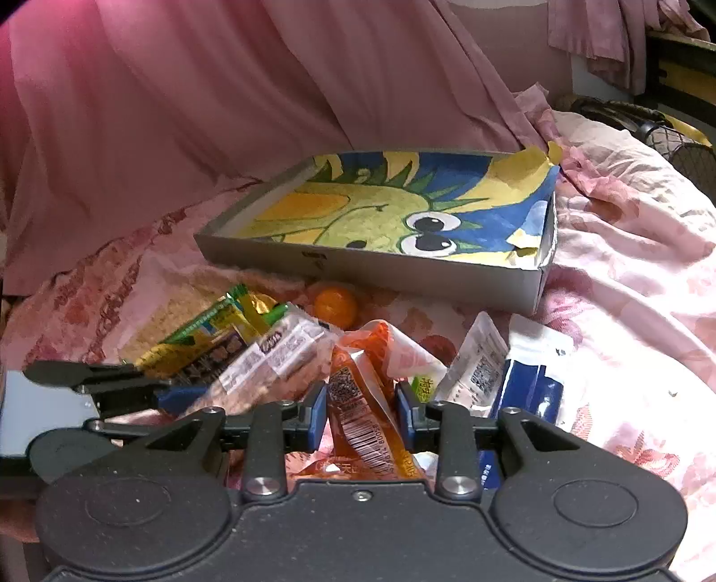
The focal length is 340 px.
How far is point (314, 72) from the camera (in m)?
0.47
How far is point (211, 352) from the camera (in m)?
0.22
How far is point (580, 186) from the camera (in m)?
0.31
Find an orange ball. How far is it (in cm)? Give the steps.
Location: (334, 305)
Edge pixels: (316, 296), (357, 314)
Size in the image = sqrt((357 - 316)**2 + (314 - 296)**2) = 45 px
Physical size ~ 3.4 cm
Depth = focal length * physical size / size in the image = 340 * 3.4 / 45 = 25.7 cm
